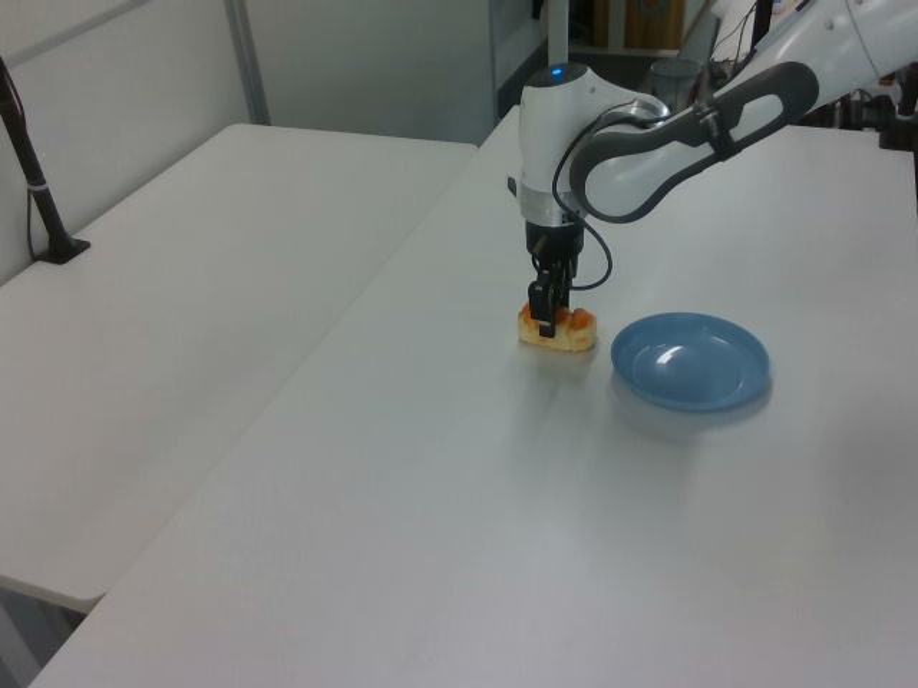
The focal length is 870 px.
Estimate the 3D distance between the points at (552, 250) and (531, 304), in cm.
7.6
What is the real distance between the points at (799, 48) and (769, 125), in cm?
7.5
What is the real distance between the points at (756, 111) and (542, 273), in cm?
34.7
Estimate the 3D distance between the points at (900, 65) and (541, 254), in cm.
44.0
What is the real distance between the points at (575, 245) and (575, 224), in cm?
2.7
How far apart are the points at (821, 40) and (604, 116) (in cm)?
23.4
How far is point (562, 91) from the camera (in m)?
0.96
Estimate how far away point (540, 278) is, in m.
1.11
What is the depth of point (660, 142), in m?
0.89
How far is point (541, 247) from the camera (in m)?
1.09
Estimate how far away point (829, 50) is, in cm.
83.8
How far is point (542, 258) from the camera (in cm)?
110.2
